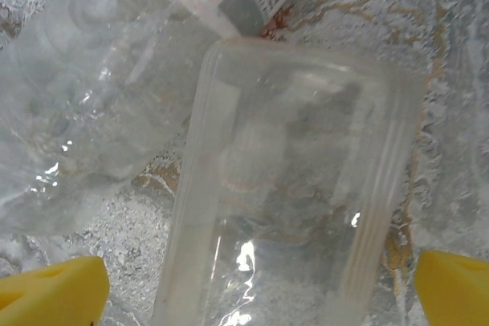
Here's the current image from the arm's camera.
To line up with the bottle seen at (99,74), the gripper must shift left.
The bottle seen at (99,74) lies ahead of the gripper tips, along the gripper axis, by four centimetres.
